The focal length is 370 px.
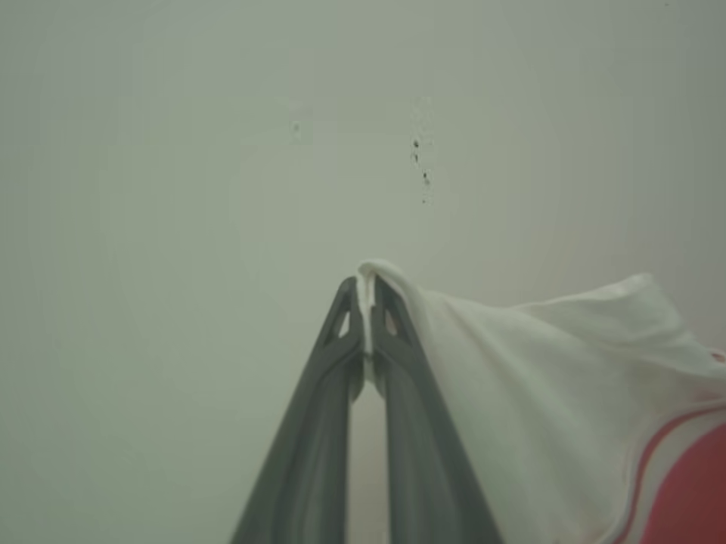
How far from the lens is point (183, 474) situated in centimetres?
26.2

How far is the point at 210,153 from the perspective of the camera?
363mm

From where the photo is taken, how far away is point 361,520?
10.25 inches

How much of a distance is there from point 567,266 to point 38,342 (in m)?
0.40

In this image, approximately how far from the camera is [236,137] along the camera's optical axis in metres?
0.36

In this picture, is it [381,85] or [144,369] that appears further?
[381,85]

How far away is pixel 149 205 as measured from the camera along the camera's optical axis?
35.6 cm

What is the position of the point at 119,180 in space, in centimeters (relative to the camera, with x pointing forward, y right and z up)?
(35.8, -23.1, 8.7)

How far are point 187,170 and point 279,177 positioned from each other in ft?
0.32

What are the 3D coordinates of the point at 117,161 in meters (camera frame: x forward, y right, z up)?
(0.361, -0.235, 0.107)

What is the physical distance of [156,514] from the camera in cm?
26.0

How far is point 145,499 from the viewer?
26.1 cm

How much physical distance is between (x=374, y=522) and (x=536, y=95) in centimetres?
41.3

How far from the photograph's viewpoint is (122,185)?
1.174 ft

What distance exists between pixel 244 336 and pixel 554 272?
0.24 meters

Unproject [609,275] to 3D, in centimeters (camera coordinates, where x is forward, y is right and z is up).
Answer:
(28.1, 19.5, -0.3)

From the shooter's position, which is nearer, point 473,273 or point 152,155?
point 473,273

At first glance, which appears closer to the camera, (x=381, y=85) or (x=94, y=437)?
(x=94, y=437)

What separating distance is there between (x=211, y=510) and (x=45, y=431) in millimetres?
128

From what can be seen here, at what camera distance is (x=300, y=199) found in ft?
1.09

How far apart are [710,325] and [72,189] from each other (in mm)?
568
